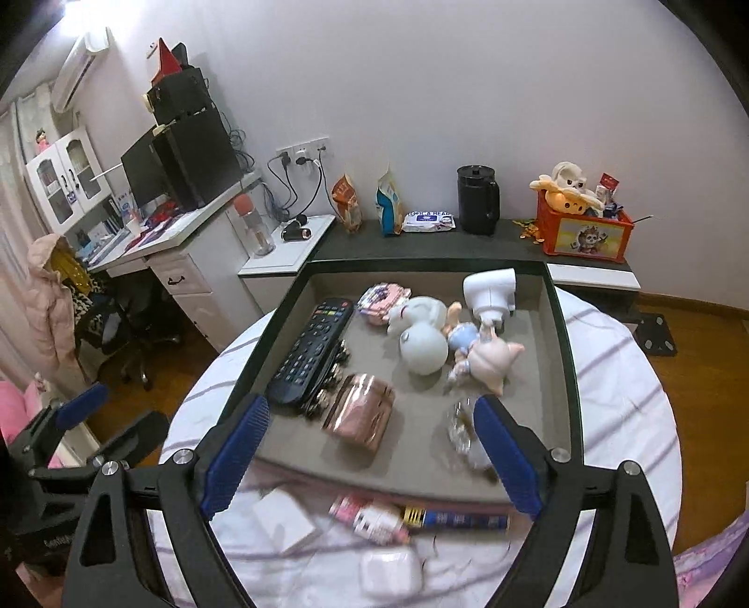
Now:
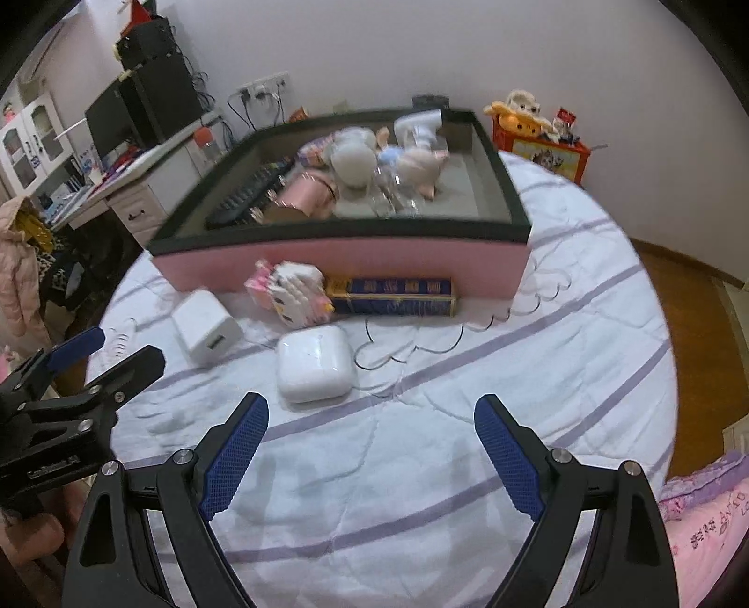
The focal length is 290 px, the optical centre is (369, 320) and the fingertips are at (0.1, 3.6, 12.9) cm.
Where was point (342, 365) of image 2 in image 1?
[413, 582]
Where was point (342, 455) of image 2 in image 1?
out of view
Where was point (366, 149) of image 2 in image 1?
[437, 337]
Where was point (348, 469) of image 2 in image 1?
out of view
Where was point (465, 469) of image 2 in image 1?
out of view
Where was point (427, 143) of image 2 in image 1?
[498, 317]
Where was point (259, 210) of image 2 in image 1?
[323, 392]
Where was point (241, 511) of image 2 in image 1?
out of view
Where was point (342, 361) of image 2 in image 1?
[413, 579]
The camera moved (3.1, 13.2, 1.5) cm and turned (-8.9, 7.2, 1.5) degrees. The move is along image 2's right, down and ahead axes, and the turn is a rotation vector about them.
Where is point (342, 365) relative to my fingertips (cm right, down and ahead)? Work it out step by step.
In image 1: (413, 582)
Lens distortion: too large to triangulate
Depth ≈ 15.0 cm
Right of the camera = (x - centre x) · depth / focal length = (342 - 369) · 15.0 / 290 = -1.4 cm
Down from the camera = (y - centre y) · depth / focal length = (365 - 320) · 15.0 / 290 = 2.3 cm
From the fingertips = (right, down, depth) - fingertips = (-1.4, 2.3, 15.0) - (0.1, 3.6, 12.9) = (-1.5, -1.3, 2.1) cm
Between the fingers? no
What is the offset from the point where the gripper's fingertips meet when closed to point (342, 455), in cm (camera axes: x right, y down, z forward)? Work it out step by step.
In image 1: out of view, so can't triangulate
Depth ≈ 13.3 cm
Right of the camera ≈ -1.3 cm
Down from the camera ≈ 6.8 cm
From the fingertips = (right, down, depth) - fingertips = (-1.3, 6.8, 13.3) - (0.1, 3.6, 12.9) = (-1.4, 3.2, 0.4) cm
Between the fingers? no
